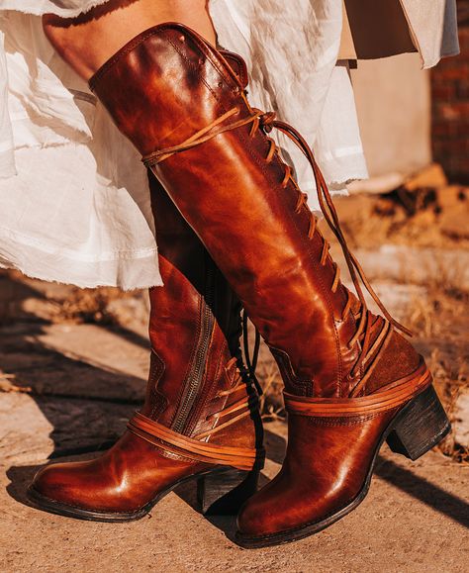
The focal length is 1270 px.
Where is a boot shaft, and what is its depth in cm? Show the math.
Location: (241, 205)
Endpoints: (140, 36), (360, 389)
Size in the image = √((360 − 140)² + (389 − 36)²) = 416 px
Actual size ≈ 44.1 cm
Distance = focal length × actual size / size in the image = 1270 × 44.1 / 416 = 134.6 cm
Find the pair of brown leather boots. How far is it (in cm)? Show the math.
Location: (207, 325)
Endpoints: (183, 28), (286, 538)
Size in the image = √((286 − 183)² + (538 − 28)²) = 520 px
Actual size ≈ 56.6 cm
Distance = focal length × actual size / size in the image = 1270 × 56.6 / 520 = 138.2 cm
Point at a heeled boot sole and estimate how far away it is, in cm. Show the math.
Location: (209, 497)
Endpoints: (33, 505), (256, 485)
Size in the image = √((256 − 33)² + (505 − 485)²) = 224 px
Actual size ≈ 25.8 cm
Distance = focal length × actual size / size in the image = 1270 × 25.8 / 224 = 146.3 cm
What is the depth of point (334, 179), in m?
1.519
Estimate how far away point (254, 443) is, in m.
1.467
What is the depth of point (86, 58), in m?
1.337
